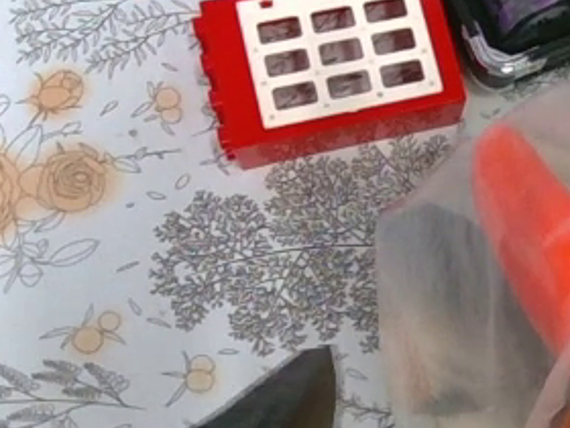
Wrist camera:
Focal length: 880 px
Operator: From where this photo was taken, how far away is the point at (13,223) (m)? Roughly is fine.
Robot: 0.39m.
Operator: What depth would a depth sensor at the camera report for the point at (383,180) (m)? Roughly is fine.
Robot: 0.38m.
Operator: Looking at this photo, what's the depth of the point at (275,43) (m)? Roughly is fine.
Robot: 0.36m.
